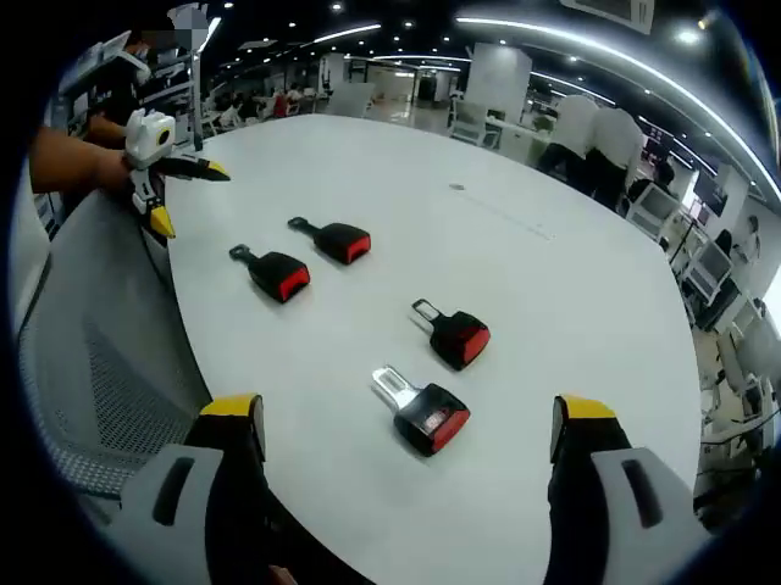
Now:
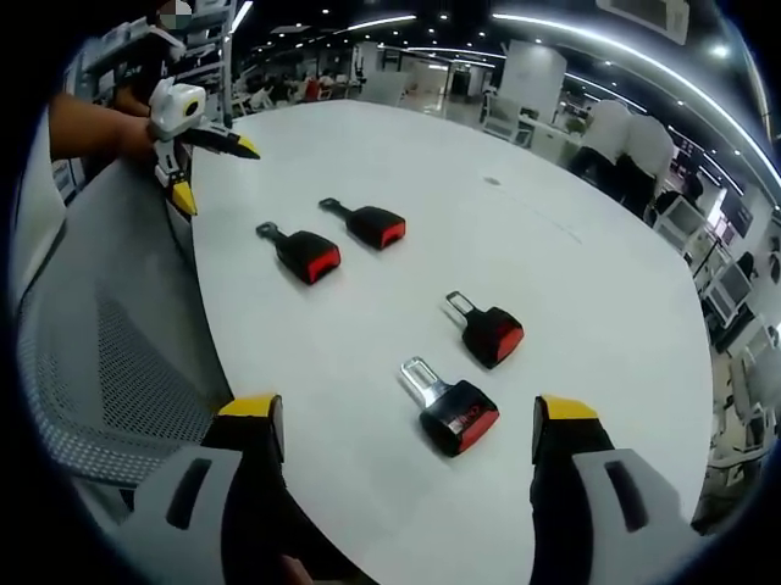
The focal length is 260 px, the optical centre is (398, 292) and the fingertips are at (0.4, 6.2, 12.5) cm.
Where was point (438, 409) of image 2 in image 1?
[410, 412]
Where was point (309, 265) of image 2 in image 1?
[280, 284]
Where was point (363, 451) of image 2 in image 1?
[340, 457]
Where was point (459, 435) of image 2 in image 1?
[431, 436]
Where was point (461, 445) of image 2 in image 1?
[434, 445]
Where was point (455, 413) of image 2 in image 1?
[426, 415]
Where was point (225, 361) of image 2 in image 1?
[207, 378]
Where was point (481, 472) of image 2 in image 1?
[457, 471]
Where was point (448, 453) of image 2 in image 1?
[424, 454]
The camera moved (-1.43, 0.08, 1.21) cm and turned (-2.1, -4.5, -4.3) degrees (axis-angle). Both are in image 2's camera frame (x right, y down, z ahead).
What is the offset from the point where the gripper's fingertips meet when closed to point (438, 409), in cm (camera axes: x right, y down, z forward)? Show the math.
In image 1: (410, 412)
Lens distortion: too large to triangulate
Estimated depth ≈ 18.9 cm
Right of the camera ≈ 3.2 cm
Down from the camera ≈ 9.3 cm
From the fingertips = (right, down, depth) − fingertips = (3.2, 9.3, 18.9) − (0.4, 6.2, 12.5) = (2.8, 3.1, 6.4) cm
Between the fingers? no
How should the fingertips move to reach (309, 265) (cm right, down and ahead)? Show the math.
In image 1: (280, 284)
Lens distortion: small
Without the rotation = (280, 284) rotated by (2.1, 4.5, 4.3) degrees = (305, 267)
Shift in x = 305 − 309 = -4 px, too small to triangulate
Estimated depth ≈ 27.4 cm
Right of the camera ≈ -9.9 cm
Down from the camera ≈ -3.0 cm
From the fingertips = (right, down, depth) − fingertips = (-9.9, -3.0, 27.4) − (0.4, 6.2, 12.5) = (-10.3, -9.2, 14.9) cm
Between the fingers? no
